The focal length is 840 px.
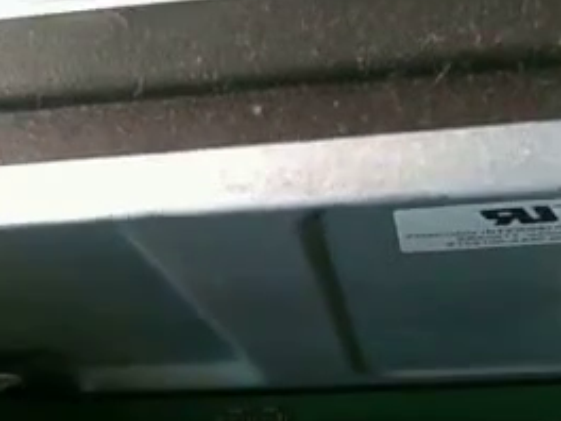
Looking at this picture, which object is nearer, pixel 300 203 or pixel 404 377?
pixel 300 203

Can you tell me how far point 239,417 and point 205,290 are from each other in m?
0.09

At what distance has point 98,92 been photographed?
0.223 feet

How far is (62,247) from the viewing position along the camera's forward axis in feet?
0.42

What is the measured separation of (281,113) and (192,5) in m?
0.01

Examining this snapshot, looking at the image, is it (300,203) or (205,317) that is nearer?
(300,203)

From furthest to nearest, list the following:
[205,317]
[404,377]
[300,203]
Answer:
1. [404,377]
2. [205,317]
3. [300,203]

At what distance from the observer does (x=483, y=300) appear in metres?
0.14

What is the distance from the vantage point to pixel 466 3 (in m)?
0.07

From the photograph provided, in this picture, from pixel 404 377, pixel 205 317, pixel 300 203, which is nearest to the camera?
pixel 300 203

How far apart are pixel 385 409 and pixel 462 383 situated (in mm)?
19

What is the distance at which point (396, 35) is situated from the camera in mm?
65

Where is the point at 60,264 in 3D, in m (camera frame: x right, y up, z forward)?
(-0.035, -0.009, 0.133)

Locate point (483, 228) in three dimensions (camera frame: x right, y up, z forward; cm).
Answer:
(2.5, -0.2, 10.5)

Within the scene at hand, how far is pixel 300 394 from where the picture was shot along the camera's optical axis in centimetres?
20.7

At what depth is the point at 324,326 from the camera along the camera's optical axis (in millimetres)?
148

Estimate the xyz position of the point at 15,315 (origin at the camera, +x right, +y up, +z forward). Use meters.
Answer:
(-0.051, -0.020, 0.162)

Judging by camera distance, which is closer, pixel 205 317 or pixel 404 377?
pixel 205 317

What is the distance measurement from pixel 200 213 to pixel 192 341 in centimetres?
12.0

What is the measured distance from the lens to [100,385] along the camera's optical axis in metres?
0.21

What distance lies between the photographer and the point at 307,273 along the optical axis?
0.12 metres

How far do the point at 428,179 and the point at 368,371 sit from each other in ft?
0.44
